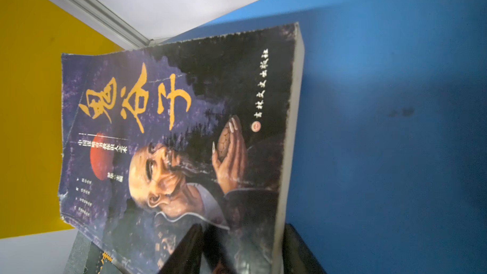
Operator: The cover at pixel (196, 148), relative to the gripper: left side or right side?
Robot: left
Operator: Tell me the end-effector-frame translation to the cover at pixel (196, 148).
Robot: 0.9 inches to the left / 1.4 inches up / 1.0 inches forward
